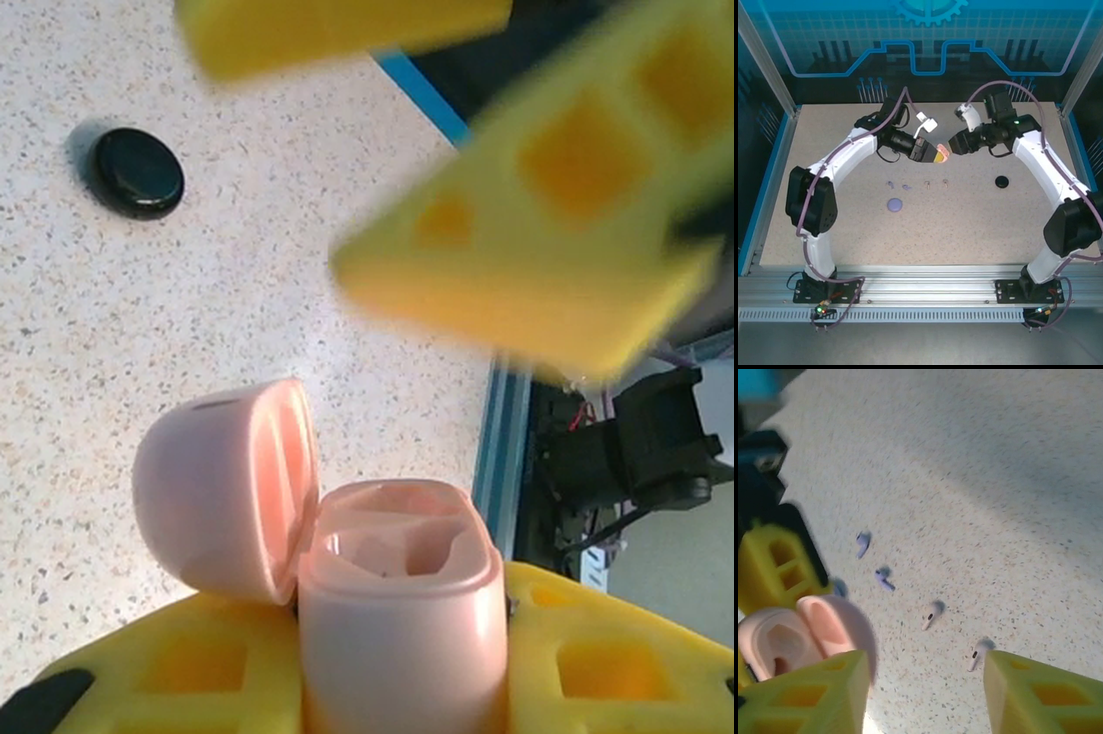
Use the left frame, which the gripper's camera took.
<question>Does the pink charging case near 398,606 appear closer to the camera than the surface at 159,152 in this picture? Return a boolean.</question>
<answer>true</answer>
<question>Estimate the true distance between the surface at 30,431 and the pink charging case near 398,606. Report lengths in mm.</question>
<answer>268 mm</answer>
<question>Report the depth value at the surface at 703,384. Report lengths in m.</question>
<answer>0.43 m</answer>
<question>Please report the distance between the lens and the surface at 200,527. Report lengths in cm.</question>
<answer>6 cm</answer>
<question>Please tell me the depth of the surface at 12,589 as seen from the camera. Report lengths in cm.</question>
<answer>26 cm</answer>
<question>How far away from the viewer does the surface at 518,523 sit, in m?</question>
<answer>0.49 m</answer>
